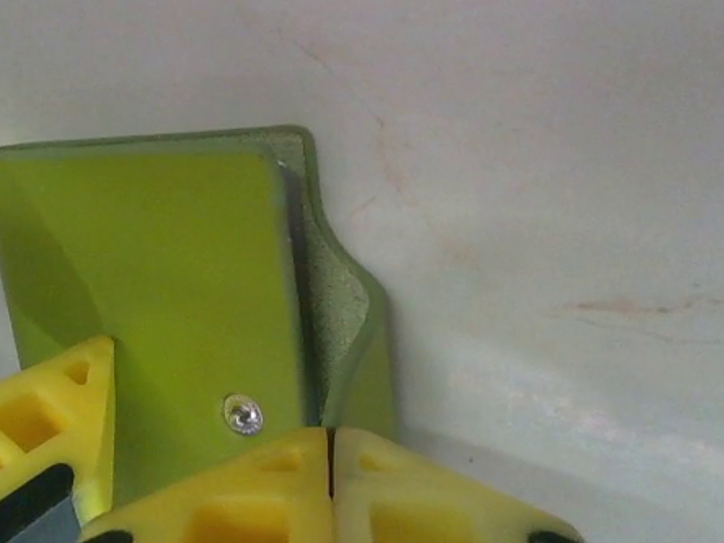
[INFO] the spot at (713, 232) / the holder seen at (147, 264) distance: 4 in
[INFO] viewer distance to the small metal snap stud seen at (240, 411): 5 in
[INFO] the holder seen at (147, 264) camera distance: 5 in
[INFO] distance camera to the spot at (465, 206): 4 in
